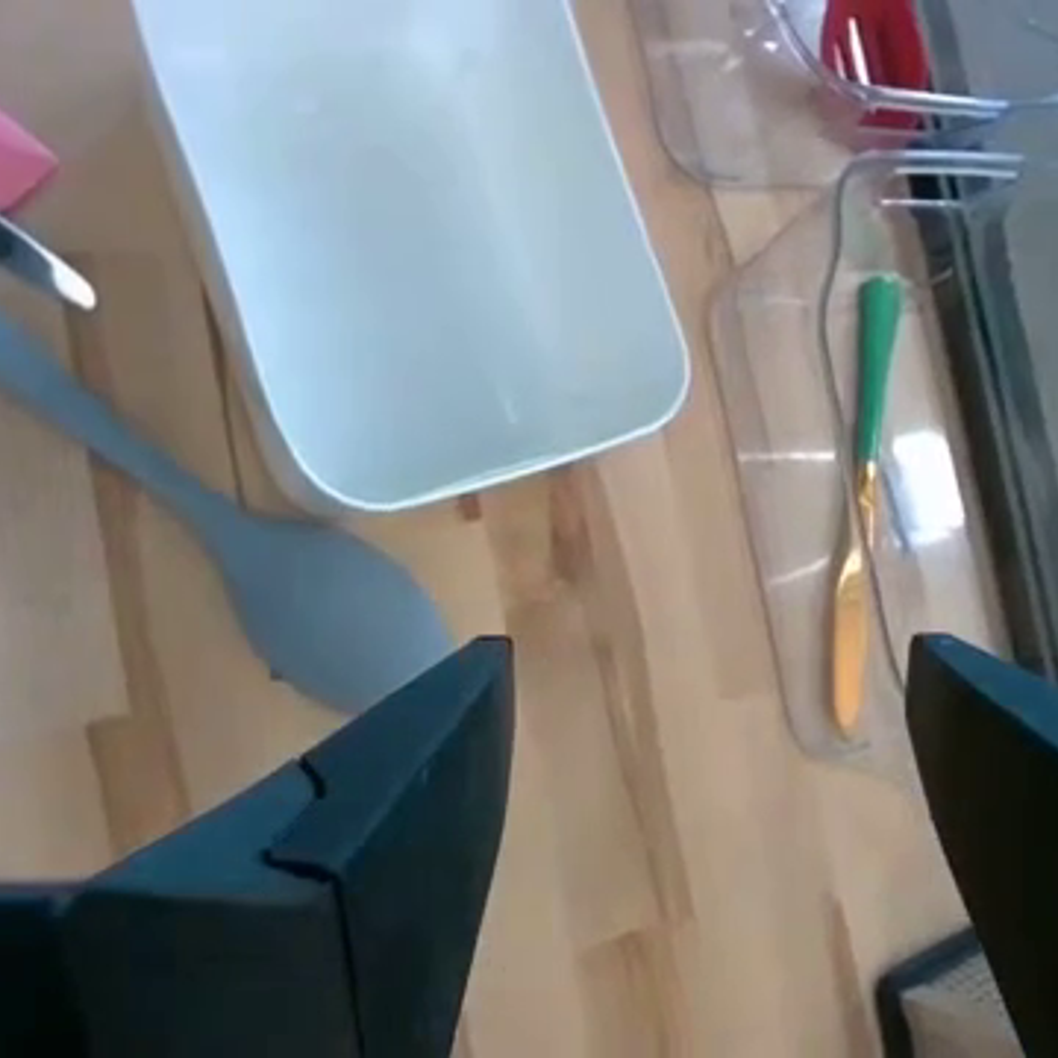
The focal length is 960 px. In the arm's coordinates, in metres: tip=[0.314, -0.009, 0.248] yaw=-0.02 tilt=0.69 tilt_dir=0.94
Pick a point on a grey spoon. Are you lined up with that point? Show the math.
Grey spoon: at (342, 627)
Where the gripper would land, going straight down: (361, 699)
Error right in the image ~ -0.008 m
Error up in the image ~ 0.025 m
Image right, in the arm's axes = (cos(yaw), sin(yaw)) = (cos(-0.02), sin(-0.02)) = (1.000, -0.020)
Image up, in the arm's axes = (-sin(yaw), cos(yaw)) = (0.020, 1.000)
Move = error right * image right + error up * image up = -0.008 * (1.000, -0.020) + 0.025 * (0.020, 1.000) = (-0.007, 0.025) m
New position = tip + move = (0.314, -0.009) + (-0.007, 0.025) = (0.307, 0.016) m
Length of the move = sqrt((-0.007)**2 + 0.025**2) = 0.026 m
Lined up (within 0.02 m)? 0.026 >= 0.02, so no
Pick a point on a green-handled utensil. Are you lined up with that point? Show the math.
Green-handled utensil: at (877, 304)
Where the gripper would land, going straight down: (361, 699)
Error right in the image ~ 0.241 m
Error up in the image ~ 0.195 m
Image right, in the arm's axes = (cos(yaw), sin(yaw)) = (cos(-0.02), sin(-0.02)) = (1.000, -0.020)
Image up, in the arm's axes = (-sin(yaw), cos(yaw)) = (0.020, 1.000)
Move = error right * image right + error up * image up = 0.241 * (1.000, -0.020) + 0.195 * (0.020, 1.000) = (0.245, 0.190) m
New position = tip + move = (0.314, -0.009) + (0.245, 0.190) = (0.559, 0.181) m
Length of the move = sqrt(0.245**2 + 0.190**2) = 0.310 m
Lined up (within 0.02 m)? 0.310 >= 0.02, so no
